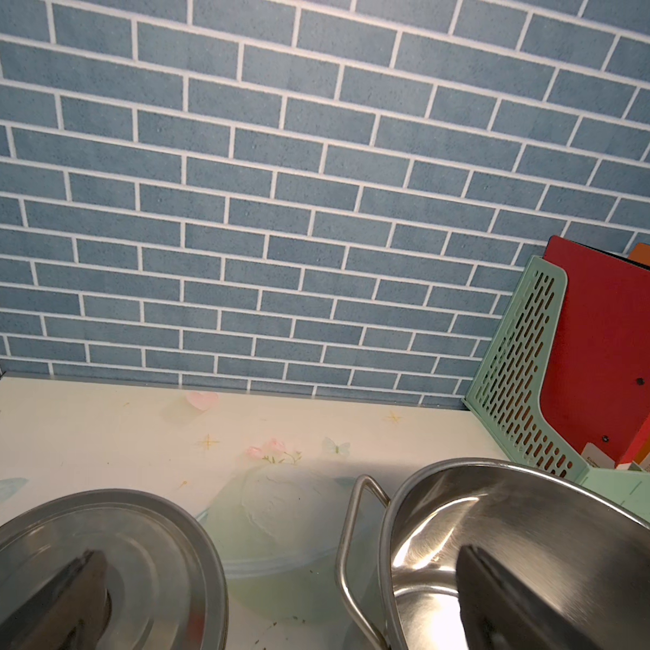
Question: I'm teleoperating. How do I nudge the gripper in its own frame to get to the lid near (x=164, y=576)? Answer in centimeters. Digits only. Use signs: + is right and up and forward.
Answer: (-11.6, -26.6, 16.6)

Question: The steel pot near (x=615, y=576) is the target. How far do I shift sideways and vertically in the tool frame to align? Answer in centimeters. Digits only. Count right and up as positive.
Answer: (26.5, -19.2)

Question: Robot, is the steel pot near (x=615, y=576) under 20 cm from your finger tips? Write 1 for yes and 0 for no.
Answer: 0

